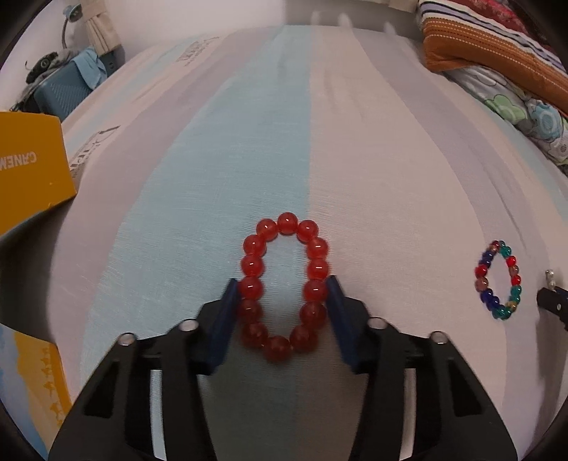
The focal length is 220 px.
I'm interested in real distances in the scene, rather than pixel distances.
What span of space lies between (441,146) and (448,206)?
0.101 metres

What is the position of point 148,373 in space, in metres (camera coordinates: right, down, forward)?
(-0.050, 0.053, 0.058)

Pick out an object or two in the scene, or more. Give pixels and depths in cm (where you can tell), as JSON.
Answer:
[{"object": "yellow-and-blue carton", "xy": [32, 383]}, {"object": "blue case", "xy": [60, 92]}, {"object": "yellow box", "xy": [28, 177]}, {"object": "red bead bracelet", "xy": [288, 222]}, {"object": "striped bedsheet", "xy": [355, 160], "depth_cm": 17.0}]

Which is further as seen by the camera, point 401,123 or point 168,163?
point 401,123

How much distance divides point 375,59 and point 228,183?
0.507 meters

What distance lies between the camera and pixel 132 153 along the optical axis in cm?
20.7

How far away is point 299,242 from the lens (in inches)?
5.11

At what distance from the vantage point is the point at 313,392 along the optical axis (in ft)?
0.277

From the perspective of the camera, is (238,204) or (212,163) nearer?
(238,204)

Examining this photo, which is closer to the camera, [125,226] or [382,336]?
[382,336]

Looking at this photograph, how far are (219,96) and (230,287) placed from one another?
287 millimetres

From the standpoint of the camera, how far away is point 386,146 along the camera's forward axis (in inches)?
7.16

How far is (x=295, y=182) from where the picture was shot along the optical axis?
0.158m

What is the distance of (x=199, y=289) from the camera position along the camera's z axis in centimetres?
11.7

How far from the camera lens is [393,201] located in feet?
0.473

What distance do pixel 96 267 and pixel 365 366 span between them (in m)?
0.190

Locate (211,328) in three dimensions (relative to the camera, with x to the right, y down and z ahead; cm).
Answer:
(-2.7, 3.6, 7.5)

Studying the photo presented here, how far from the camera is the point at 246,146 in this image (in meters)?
0.186
